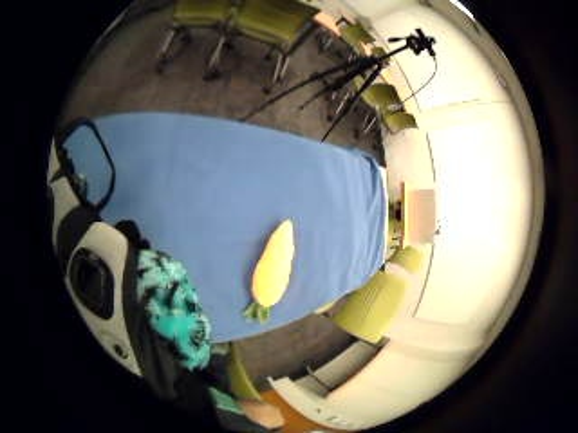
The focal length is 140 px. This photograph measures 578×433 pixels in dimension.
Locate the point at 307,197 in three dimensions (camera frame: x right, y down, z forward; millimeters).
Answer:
(28, -21, 257)

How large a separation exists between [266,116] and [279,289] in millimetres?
1238

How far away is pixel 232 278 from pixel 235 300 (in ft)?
0.14

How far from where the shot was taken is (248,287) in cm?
19.9

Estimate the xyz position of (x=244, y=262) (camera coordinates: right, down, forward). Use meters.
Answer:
(-0.075, 0.084, 0.195)

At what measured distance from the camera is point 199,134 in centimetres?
14.6

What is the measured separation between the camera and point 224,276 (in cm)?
17.7

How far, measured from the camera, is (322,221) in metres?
0.28

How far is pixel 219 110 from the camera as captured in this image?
792 mm

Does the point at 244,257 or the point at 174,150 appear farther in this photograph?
the point at 244,257

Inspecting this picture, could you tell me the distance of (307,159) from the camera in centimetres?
25.4

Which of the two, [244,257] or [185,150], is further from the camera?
[244,257]

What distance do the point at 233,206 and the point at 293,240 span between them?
121 millimetres

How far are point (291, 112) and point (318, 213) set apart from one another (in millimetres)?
1268

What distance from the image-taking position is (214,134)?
0.16 meters

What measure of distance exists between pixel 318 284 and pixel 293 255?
0.12 meters

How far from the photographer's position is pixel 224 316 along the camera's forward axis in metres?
0.18

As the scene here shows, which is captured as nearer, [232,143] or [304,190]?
[232,143]

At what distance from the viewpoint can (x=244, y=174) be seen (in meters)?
0.19

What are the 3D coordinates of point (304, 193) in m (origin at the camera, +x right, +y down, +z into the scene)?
(0.020, -0.027, 0.251)

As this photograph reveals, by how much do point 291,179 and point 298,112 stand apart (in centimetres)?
130.5
